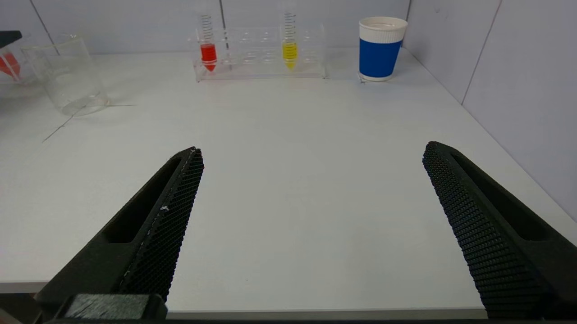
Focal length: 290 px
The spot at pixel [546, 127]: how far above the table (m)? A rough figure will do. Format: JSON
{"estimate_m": 0.05}
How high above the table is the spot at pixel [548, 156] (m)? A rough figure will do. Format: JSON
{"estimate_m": 0.03}
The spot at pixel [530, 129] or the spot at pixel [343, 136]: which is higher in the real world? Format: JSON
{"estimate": "spot at pixel [530, 129]"}
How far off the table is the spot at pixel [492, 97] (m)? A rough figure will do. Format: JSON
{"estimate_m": 0.04}
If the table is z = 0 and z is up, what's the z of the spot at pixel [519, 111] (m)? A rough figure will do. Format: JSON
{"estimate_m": 0.05}
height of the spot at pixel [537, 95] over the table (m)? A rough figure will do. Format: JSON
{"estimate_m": 0.07}
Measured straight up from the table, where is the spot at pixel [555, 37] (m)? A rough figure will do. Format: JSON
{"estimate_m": 0.13}
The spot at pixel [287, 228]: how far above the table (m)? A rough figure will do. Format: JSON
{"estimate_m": 0.00}
